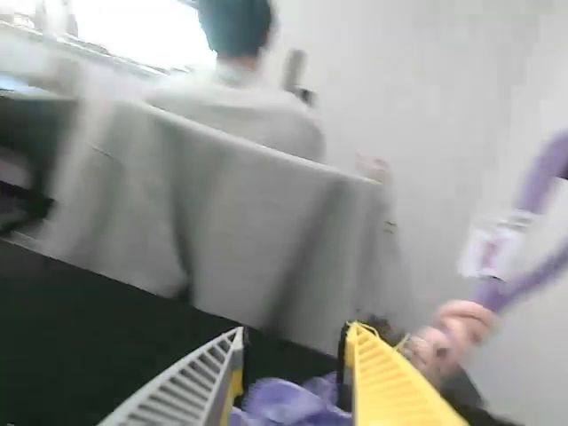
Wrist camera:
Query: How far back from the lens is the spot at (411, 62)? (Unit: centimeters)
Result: 180.0 centimeters.
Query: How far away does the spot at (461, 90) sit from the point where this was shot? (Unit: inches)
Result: 68.1 inches.
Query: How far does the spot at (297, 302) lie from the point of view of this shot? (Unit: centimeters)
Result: 68.7 centimeters.
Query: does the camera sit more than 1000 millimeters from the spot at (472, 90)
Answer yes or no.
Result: Yes.
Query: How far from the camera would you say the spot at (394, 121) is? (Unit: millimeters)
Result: 1865 millimeters.
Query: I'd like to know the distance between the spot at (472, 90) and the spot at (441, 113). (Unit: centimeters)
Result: 15.0 centimeters.
